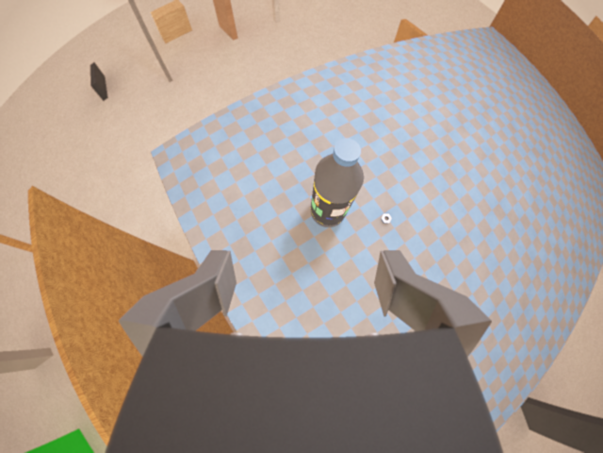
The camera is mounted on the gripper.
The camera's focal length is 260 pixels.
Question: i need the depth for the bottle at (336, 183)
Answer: Somewhere near 32 centimetres.

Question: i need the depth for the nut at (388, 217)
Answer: Somewhere near 47 centimetres.

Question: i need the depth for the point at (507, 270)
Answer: Somewhere near 45 centimetres.

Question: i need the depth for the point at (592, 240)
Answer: Somewhere near 47 centimetres.

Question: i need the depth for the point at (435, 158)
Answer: Somewhere near 52 centimetres.

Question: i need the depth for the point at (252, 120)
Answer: Somewhere near 53 centimetres.

